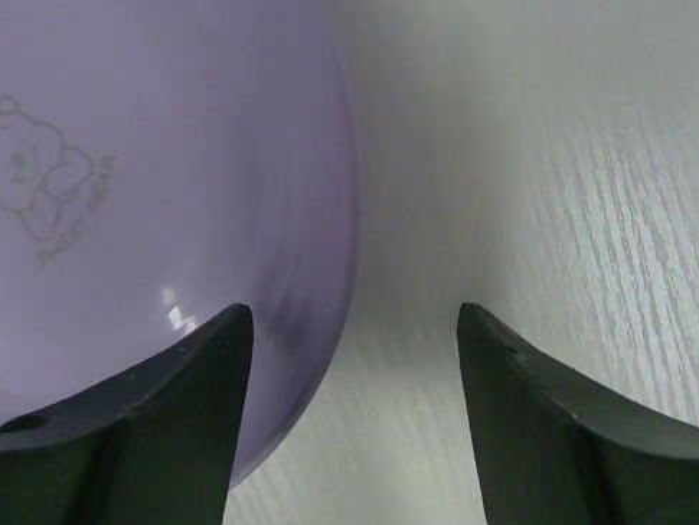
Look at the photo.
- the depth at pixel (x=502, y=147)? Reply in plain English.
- The depth of pixel (x=502, y=147) is 14 cm.
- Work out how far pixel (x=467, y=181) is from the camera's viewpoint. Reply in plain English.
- Pixel (x=467, y=181) has a depth from the camera of 14 cm.
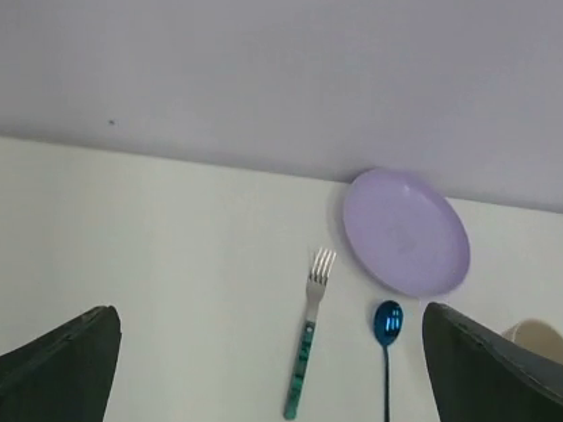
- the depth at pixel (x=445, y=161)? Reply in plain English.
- The depth of pixel (x=445, y=161) is 76 cm.
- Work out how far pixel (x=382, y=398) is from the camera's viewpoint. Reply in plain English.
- Pixel (x=382, y=398) has a depth from the camera of 60 cm.
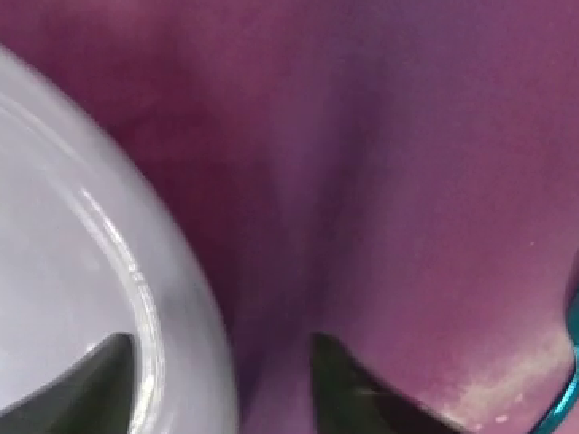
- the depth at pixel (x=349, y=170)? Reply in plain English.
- The depth of pixel (x=349, y=170) is 14 cm.
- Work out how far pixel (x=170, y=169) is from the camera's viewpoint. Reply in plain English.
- Pixel (x=170, y=169) has a depth from the camera of 14 cm.
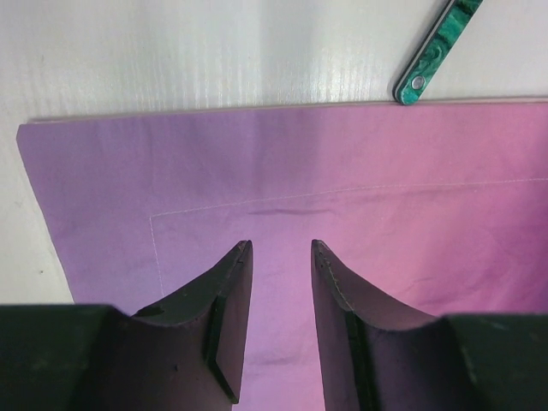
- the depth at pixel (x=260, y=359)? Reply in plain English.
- The depth of pixel (x=260, y=359) is 24 cm.
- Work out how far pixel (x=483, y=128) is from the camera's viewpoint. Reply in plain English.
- Pixel (x=483, y=128) has a depth from the camera of 19 cm.
